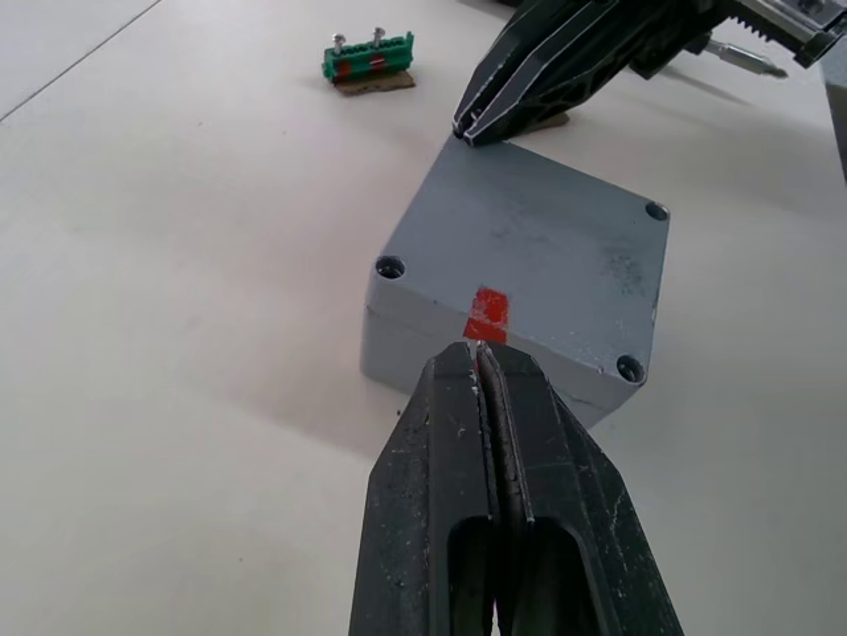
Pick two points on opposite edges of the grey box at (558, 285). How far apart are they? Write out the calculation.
True span ≈ 8.0 cm
Edges: (381, 253), (656, 304)
Span in the image = √((656 − 381)² + (304 − 253)²) = 280 px
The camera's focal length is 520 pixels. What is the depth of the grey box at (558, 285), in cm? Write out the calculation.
Depth = focal length × true span ÷ span in the image = 520 × 8.0 ÷ 280 = 14.9 cm
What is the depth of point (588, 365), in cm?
13.4
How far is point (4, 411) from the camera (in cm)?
15.7
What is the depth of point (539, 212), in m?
0.159
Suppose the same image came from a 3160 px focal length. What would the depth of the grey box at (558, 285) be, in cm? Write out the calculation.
Depth = focal length × true span ÷ span in the image = 3160 × 8.0 ÷ 280 = 90.3 cm
